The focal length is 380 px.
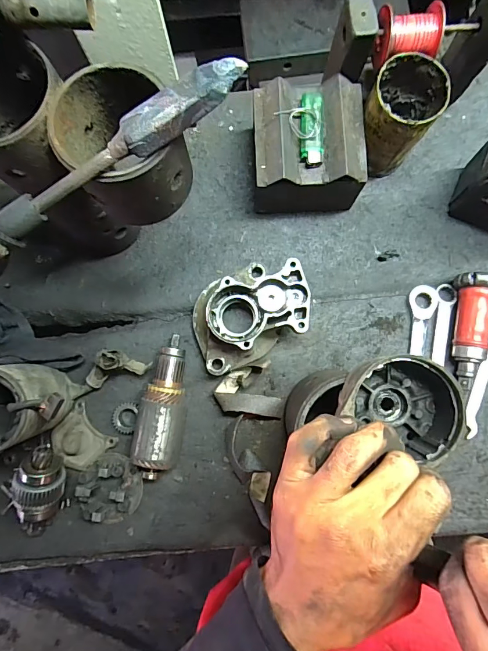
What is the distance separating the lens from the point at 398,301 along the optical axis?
18.69 inches

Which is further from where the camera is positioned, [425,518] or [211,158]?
[211,158]

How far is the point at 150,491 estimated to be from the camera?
1.511 ft

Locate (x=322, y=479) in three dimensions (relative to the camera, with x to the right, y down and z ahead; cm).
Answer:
(4.4, 8.5, 21.2)

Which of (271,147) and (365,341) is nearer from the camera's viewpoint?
(271,147)

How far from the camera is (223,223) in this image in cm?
48.8

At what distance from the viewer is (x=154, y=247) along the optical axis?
48.7 cm

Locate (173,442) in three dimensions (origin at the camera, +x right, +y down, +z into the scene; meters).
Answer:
(-0.079, 0.131, 0.430)

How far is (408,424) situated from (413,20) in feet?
1.270

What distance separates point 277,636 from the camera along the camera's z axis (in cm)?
22.1

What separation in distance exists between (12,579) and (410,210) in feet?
5.106

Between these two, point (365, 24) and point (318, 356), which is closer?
point (365, 24)

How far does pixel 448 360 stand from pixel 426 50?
33.2 cm

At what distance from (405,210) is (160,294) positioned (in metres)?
0.327

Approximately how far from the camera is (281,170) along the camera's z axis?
40.1 centimetres

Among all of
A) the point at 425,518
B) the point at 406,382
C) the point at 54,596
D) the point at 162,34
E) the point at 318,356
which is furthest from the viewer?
the point at 54,596

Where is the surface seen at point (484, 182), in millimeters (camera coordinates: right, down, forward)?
(253, -150, 402)

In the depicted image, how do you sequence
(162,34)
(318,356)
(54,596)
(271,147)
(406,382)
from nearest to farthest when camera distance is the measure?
1. (406,382)
2. (271,147)
3. (318,356)
4. (162,34)
5. (54,596)

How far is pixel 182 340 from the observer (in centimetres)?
47.3

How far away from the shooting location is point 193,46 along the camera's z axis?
4.071ft

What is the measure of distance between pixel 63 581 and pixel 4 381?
1205 millimetres

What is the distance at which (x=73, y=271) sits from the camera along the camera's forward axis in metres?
0.491

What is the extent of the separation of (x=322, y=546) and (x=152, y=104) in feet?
0.904
